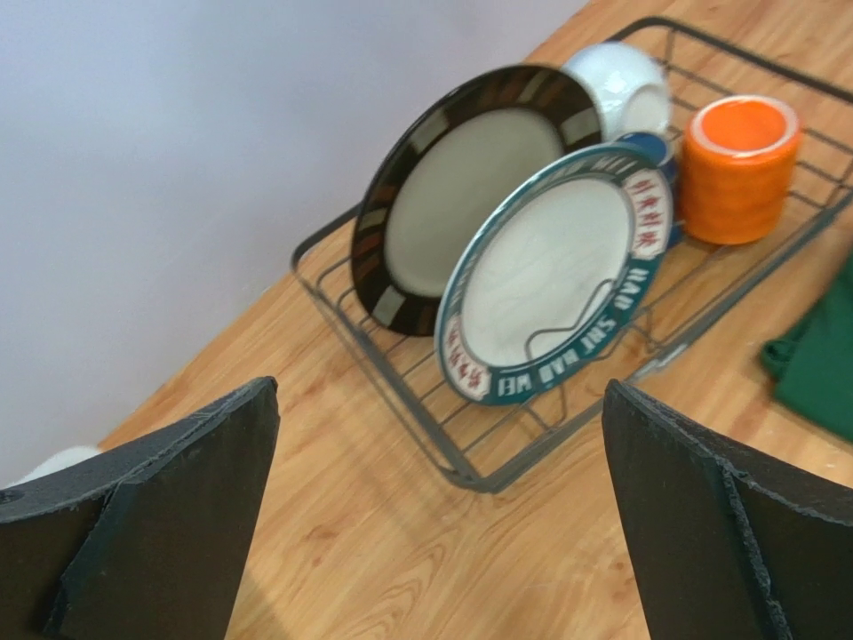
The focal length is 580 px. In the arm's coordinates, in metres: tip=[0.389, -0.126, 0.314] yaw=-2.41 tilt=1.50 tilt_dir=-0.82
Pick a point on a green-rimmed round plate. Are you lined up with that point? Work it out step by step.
Green-rimmed round plate: at (554, 274)
Where the gripper would land if lowered vertically: (557, 608)
Error right in the picture ≈ 0.029 m
Error up in the picture ≈ 0.191 m
Picture right, in the arm's axes = (cos(yaw), sin(yaw)) = (cos(-2.41), sin(-2.41)) = (-0.744, -0.668)
Picture up, in the arm's axes = (-sin(yaw), cos(yaw)) = (0.668, -0.744)
Move = error right × picture right + error up × picture up = 0.029 × (-0.744, -0.668) + 0.191 × (0.668, -0.744) = (0.106, -0.161) m
New position = tip + move = (0.389, -0.126) + (0.106, -0.161) = (0.495, -0.287) m
Length of the move = √(0.106² + (-0.161)²) = 0.193 m
Lined up (within 0.02 m)? 0.193 ≥ 0.02, so no
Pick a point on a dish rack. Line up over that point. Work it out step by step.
Dish rack: at (482, 443)
Where the gripper would land if lowered vertically: (557, 608)
Error right in the picture ≈ -0.045 m
Error up in the picture ≈ 0.121 m
Picture right, in the arm's axes = (cos(yaw), sin(yaw)) = (cos(-2.41), sin(-2.41)) = (-0.744, -0.668)
Picture up, in the arm's axes = (-sin(yaw), cos(yaw)) = (0.668, -0.744)
Move = error right × picture right + error up × picture up = -0.045 × (-0.744, -0.668) + 0.121 × (0.668, -0.744) = (0.114, -0.060) m
New position = tip + move = (0.389, -0.126) + (0.114, -0.060) = (0.503, -0.186) m
Length of the move = √(0.114² + (-0.060)²) = 0.129 m
Already lined up (within 0.02 m)? 0.129 ≥ 0.02, so no
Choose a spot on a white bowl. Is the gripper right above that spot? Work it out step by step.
White bowl: at (613, 68)
Where the gripper would land if lowered vertically: (557, 608)
Error right in the picture ≈ 0.102 m
Error up in the picture ≈ 0.386 m
Picture right, in the arm's axes = (cos(yaw), sin(yaw)) = (cos(-2.41), sin(-2.41)) = (-0.744, -0.668)
Picture up, in the arm's axes = (-sin(yaw), cos(yaw)) = (0.668, -0.744)
Move = error right × picture right + error up × picture up = 0.102 × (-0.744, -0.668) + 0.386 × (0.668, -0.744) = (0.182, -0.355) m
New position = tip + move = (0.389, -0.126) + (0.182, -0.355) = (0.571, -0.481) m
Length of the move = √(0.182² + (-0.355)²) = 0.399 m
Lined up (within 0.02 m)? 0.399 ≥ 0.02, so no
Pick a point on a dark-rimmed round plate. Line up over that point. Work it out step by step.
Dark-rimmed round plate: at (514, 118)
Where the gripper would land if lowered vertically: (557, 608)
Error right in the picture ≈ 0.019 m (as if seen from straight overhead; perspective puts the point's pixel left of the landing spot)
Error up in the picture ≈ 0.272 m
Picture right, in the arm's axes = (cos(yaw), sin(yaw)) = (cos(-2.41), sin(-2.41)) = (-0.744, -0.668)
Picture up, in the arm's axes = (-sin(yaw), cos(yaw)) = (0.668, -0.744)
Move = error right × picture right + error up × picture up = 0.019 × (-0.744, -0.668) + 0.272 × (0.668, -0.744) = (0.168, -0.215) m
New position = tip + move = (0.389, -0.126) + (0.168, -0.215) = (0.557, -0.341) m
Length of the move = √(0.168² + (-0.215)²) = 0.273 m
Already lined up (within 0.02 m)? 0.273 ≥ 0.02, so no
